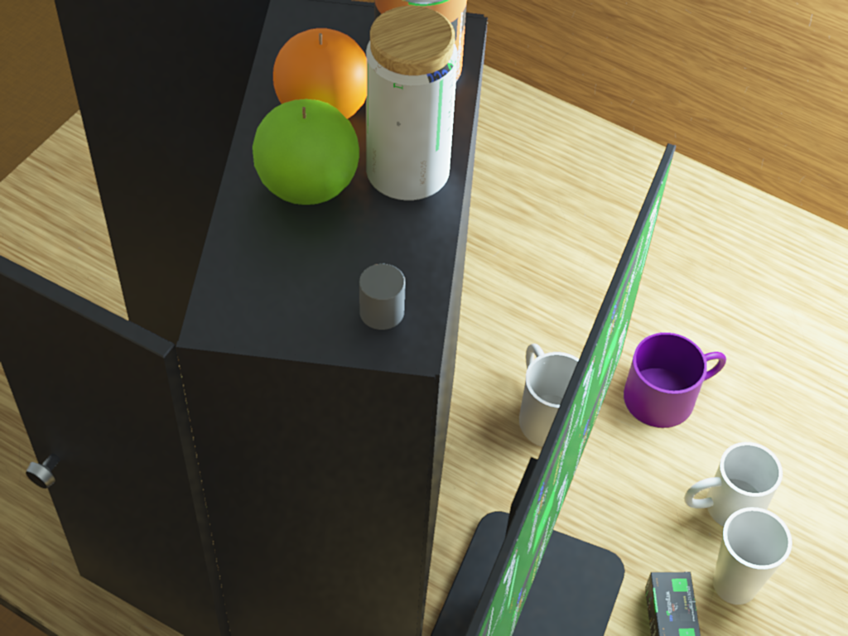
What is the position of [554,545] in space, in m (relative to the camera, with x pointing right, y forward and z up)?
(0.144, 1.546, -0.250)

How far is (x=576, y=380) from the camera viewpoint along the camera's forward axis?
111.3cm

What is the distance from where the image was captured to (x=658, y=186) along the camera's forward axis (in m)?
1.237

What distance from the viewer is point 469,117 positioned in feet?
3.814

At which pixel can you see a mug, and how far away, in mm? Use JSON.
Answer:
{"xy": [668, 372], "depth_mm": 1694}

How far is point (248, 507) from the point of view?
1204 millimetres

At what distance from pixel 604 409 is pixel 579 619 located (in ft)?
0.903

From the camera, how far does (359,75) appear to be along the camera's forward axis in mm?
1111

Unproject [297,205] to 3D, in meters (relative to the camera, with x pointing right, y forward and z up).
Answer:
(-0.099, 1.100, 0.088)

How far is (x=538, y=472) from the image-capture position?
106.2 centimetres

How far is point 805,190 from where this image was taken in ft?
6.015

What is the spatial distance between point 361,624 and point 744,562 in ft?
1.295

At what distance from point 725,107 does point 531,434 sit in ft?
1.698

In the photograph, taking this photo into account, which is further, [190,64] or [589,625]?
[589,625]

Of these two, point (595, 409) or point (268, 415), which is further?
point (595, 409)

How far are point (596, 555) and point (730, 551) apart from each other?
0.163 meters

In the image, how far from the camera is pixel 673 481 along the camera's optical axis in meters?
1.610

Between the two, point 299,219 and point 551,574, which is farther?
point 551,574
